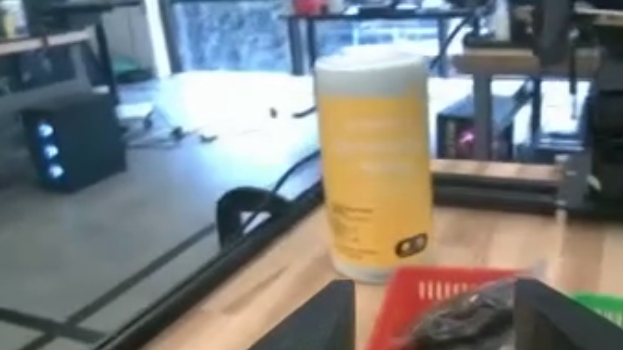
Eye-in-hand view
distance camera to point column 146, row 291: 2.41 meters
d(point column 246, row 47, point column 209, row 137): 1.02 meters
point column 448, row 217 camera distance: 0.73 meters
camera distance point column 100, row 65 minus point column 163, row 249: 1.67 meters
point column 263, row 123 camera distance: 4.77 meters
lens-to-point column 209, row 137 distance: 4.62 meters
depth at point column 246, row 47: 5.22 meters
